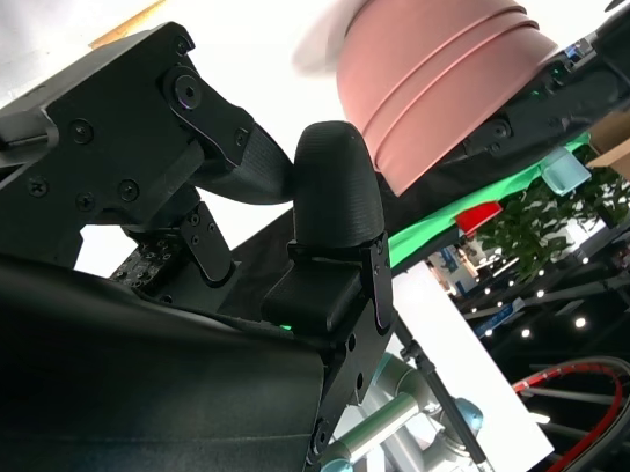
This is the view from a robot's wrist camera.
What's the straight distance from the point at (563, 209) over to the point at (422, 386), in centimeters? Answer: 249.6 centimeters
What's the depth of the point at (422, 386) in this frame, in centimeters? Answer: 115.1 centimeters
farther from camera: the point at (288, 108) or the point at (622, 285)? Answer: the point at (622, 285)
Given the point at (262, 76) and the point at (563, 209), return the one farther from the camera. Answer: the point at (563, 209)
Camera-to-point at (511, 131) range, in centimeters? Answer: 24.9 centimeters
